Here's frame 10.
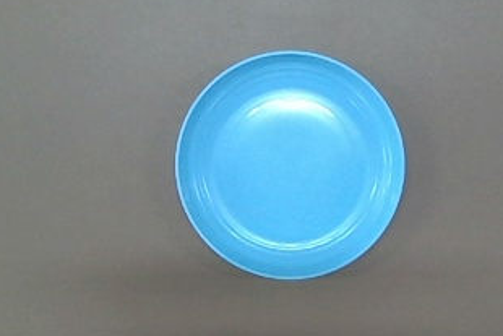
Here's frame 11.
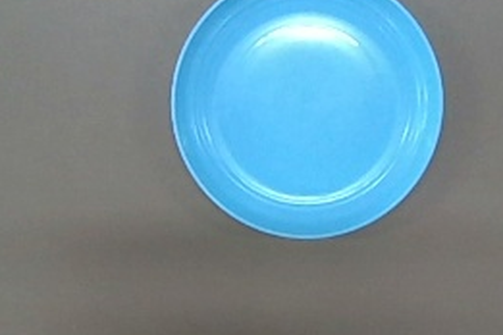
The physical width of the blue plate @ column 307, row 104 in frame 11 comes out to 198 mm.
